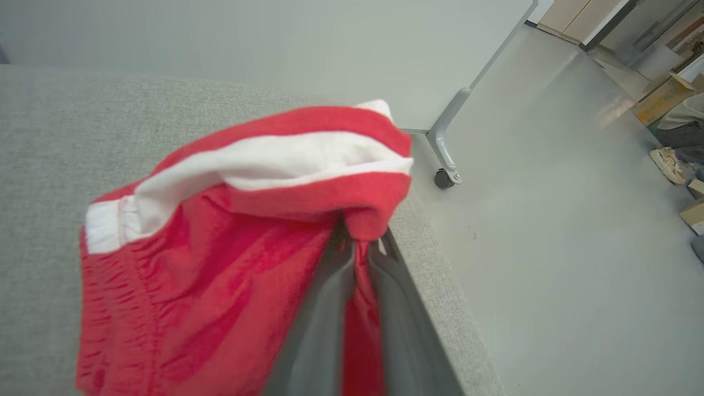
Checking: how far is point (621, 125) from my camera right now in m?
1.89
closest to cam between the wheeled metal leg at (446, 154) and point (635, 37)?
wheeled metal leg at (446, 154)
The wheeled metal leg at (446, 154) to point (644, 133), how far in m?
2.32
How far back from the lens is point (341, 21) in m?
0.50
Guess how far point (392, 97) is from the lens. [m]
0.70
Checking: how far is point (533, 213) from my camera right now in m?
0.88
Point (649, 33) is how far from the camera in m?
2.77
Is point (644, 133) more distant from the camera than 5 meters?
no
